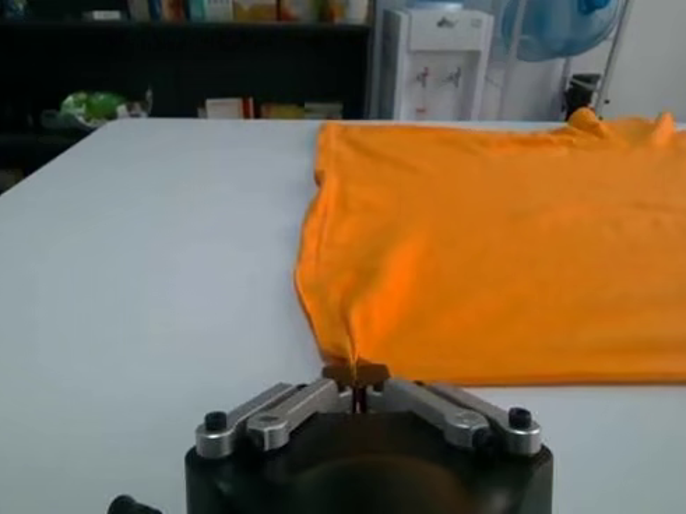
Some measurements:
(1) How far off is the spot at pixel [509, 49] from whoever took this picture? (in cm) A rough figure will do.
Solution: 164 cm
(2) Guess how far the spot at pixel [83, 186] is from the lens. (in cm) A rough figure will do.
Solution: 39 cm
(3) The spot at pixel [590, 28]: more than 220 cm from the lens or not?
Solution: No
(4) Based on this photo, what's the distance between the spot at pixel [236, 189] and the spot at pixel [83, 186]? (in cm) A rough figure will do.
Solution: 14 cm
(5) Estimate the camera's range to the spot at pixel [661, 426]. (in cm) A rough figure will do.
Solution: 20 cm
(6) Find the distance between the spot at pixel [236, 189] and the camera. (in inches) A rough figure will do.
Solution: 15 in
